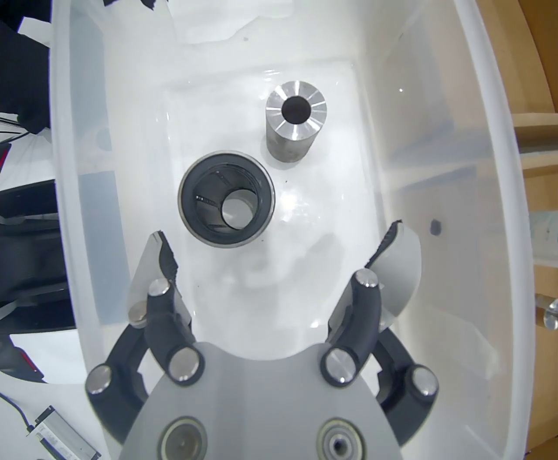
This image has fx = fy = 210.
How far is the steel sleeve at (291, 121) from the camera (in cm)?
13.2
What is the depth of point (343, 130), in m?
0.178
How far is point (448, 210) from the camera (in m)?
0.111
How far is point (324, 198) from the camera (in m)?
0.178
